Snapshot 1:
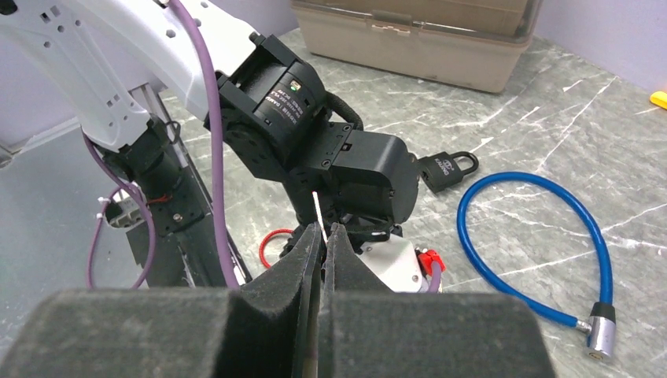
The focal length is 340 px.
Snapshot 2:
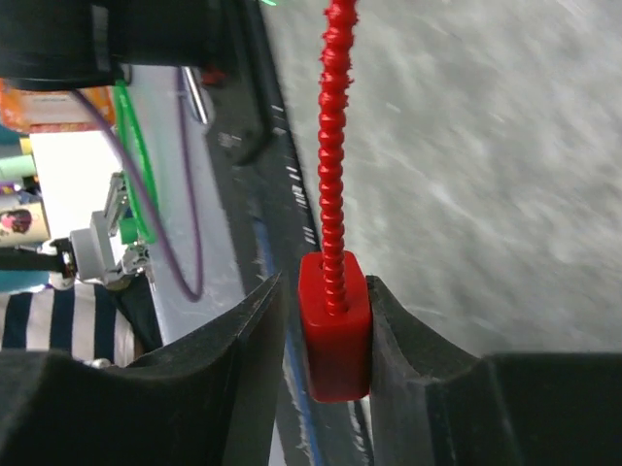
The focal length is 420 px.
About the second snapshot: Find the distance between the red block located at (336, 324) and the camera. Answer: 4.4 inches.
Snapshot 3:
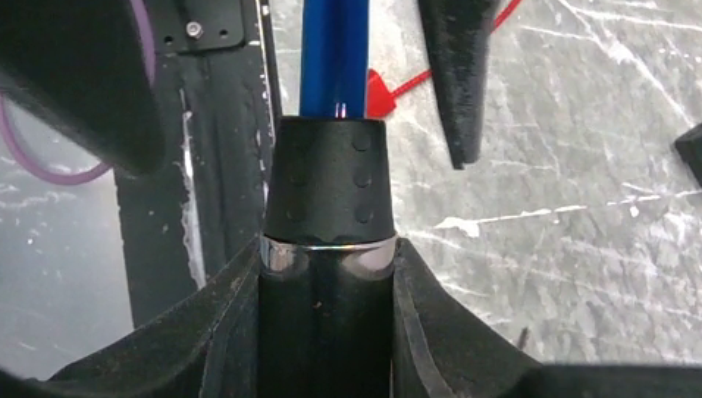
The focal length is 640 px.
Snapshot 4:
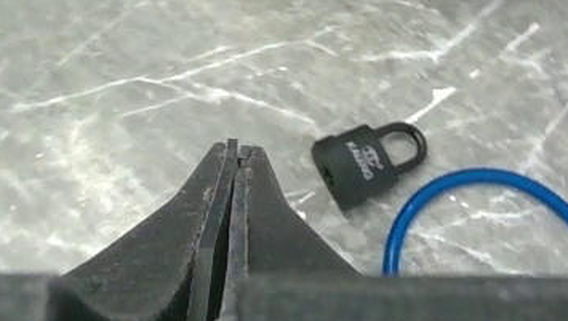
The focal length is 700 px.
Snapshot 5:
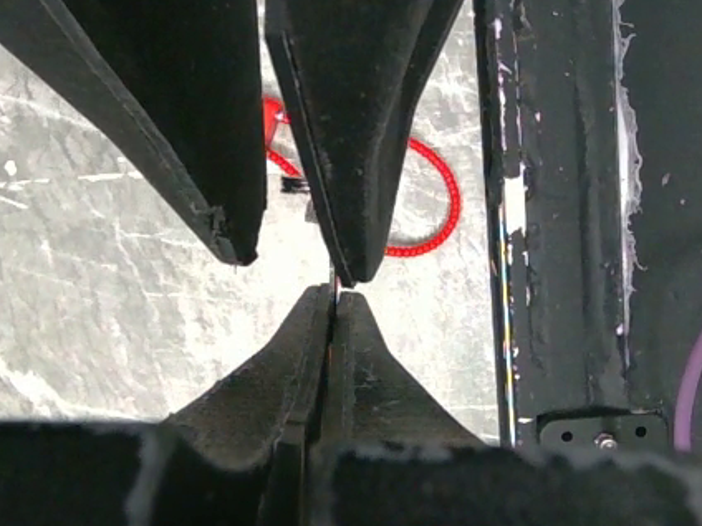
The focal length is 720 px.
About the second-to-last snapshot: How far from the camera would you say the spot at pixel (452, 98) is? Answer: 23.4 inches.
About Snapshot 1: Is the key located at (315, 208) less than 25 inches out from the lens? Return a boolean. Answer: True
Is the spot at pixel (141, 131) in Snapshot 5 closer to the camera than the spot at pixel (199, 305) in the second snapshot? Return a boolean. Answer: True
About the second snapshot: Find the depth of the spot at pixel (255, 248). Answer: 12.2 inches.
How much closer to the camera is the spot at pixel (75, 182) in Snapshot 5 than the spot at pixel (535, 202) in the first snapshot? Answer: 3.7 inches.
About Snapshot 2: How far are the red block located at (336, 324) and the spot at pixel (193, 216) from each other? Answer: 13.3 inches.
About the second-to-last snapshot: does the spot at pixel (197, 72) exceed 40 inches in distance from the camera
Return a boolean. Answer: False
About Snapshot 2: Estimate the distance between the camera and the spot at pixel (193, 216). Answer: 16.7 inches.
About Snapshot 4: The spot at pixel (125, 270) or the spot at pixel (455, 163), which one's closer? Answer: The spot at pixel (125, 270).
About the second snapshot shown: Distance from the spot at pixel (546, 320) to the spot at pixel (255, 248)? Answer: 8.4 inches.
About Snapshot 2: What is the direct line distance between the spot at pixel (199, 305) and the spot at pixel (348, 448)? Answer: 10.5 inches.
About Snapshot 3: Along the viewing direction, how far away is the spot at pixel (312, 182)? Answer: 4.2 inches.
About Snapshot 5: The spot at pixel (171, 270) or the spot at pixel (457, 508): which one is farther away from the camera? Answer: The spot at pixel (171, 270).
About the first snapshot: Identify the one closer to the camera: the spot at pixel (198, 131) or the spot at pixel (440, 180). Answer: The spot at pixel (440, 180).
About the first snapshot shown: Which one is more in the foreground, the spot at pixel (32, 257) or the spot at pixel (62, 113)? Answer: The spot at pixel (32, 257).
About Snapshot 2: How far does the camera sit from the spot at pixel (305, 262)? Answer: 5.1 inches.
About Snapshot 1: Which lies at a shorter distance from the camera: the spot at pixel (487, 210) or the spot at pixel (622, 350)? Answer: The spot at pixel (622, 350).
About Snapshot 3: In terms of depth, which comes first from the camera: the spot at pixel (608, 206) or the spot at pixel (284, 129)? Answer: The spot at pixel (284, 129).
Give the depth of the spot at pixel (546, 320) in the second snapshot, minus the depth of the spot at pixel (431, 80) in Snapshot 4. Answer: -18.4 inches.
